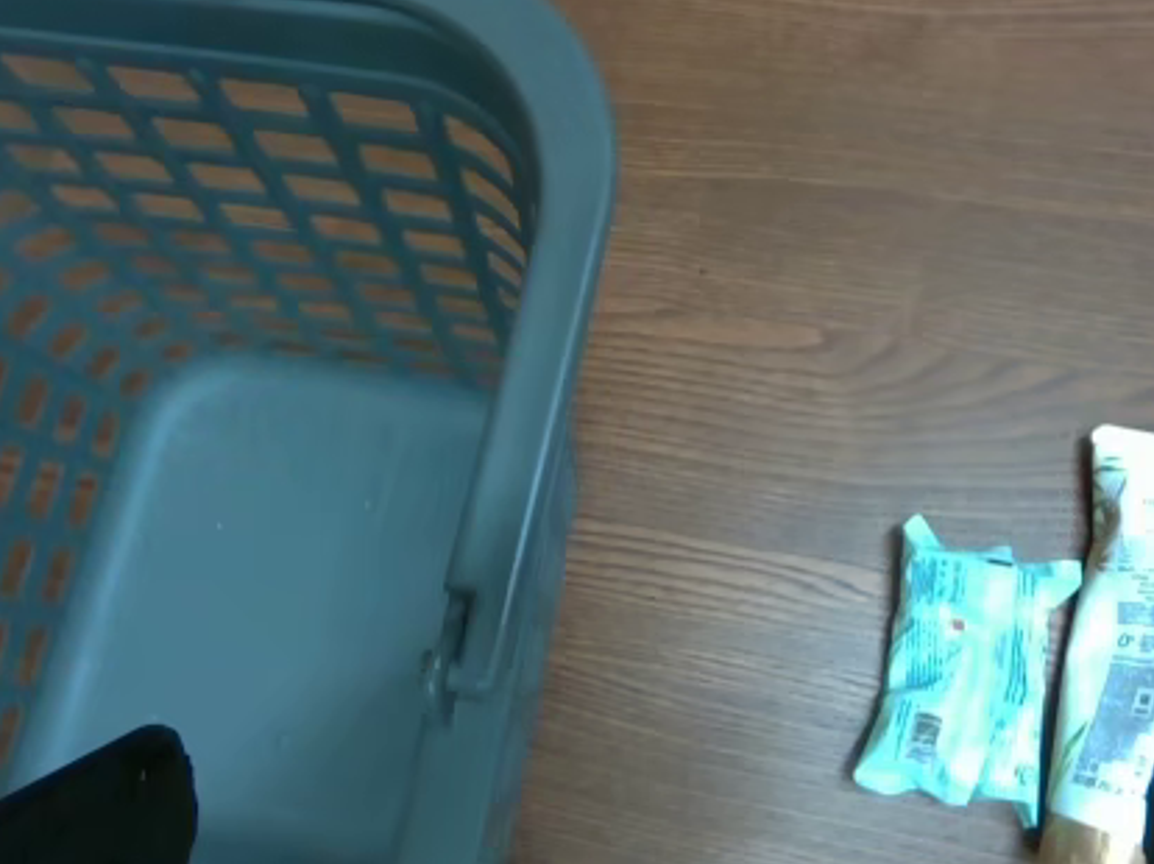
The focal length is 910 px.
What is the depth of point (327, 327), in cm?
41.2
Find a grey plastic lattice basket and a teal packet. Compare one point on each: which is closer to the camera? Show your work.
Grey plastic lattice basket: at (188, 196), depth ≈ 32.0 cm
Teal packet: at (963, 709), depth ≈ 40.1 cm
Depths: 32.0 < 40.1
Closer: grey plastic lattice basket
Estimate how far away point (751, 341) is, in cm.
48.5
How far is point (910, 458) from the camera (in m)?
0.463
